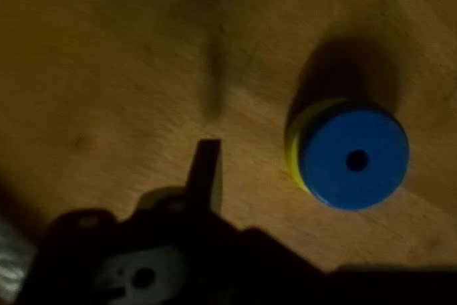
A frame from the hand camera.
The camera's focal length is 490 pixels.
Quick check: the round blue block wider than 9 cm?
Options: Yes | No
Answer: No
Length of the straight line joining the round blue block located at x=354, y=149 and the wooden board located at x=87, y=27?
Options: 5.6 cm | 9.4 cm
Answer: 9.4 cm
In this picture, how far from the camera is the wooden board located at x=87, y=27?
Options: 5.1 cm | 28.0 cm | 9.0 cm | 15.9 cm
Answer: 15.9 cm
